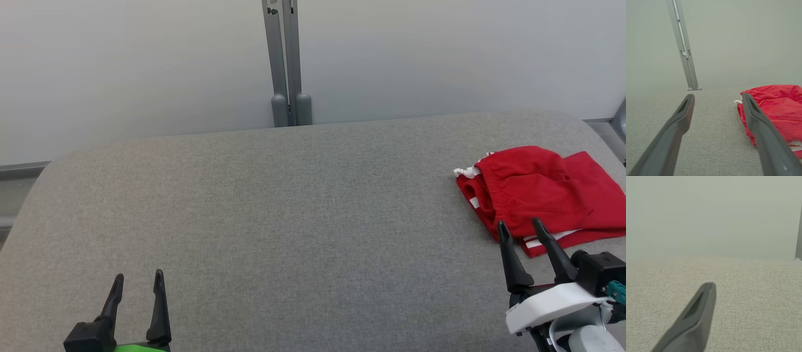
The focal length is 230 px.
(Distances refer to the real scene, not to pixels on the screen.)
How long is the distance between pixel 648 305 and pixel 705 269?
13.7 cm

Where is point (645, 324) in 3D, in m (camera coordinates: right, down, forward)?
(-0.092, 0.083, 0.317)

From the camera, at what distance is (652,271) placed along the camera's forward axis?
467mm

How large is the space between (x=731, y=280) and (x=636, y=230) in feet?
1.889

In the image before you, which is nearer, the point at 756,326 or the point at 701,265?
the point at 756,326

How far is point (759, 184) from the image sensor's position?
724mm

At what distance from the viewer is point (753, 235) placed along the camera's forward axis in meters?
0.796

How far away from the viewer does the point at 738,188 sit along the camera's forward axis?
742mm

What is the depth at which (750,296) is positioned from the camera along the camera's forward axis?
1.148 feet

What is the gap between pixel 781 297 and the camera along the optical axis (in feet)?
1.118

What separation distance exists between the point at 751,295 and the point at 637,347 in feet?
0.574

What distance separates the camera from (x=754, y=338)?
269mm

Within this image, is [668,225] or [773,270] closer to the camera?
[773,270]

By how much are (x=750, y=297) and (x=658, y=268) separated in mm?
215

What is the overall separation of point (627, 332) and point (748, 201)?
58.3 centimetres

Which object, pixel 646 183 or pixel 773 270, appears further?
pixel 646 183

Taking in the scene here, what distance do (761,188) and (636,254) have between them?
517 mm

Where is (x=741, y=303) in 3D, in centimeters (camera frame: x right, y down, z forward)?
(4.1, 6.0, 33.4)

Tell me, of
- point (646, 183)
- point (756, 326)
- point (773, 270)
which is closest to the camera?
point (756, 326)

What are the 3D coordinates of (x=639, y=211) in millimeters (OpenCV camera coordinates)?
(-250, -179, 835)

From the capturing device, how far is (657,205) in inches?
32.11

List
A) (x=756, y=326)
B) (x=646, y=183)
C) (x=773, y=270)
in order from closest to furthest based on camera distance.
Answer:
(x=756, y=326)
(x=773, y=270)
(x=646, y=183)

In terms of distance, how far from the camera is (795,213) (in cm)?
73.7
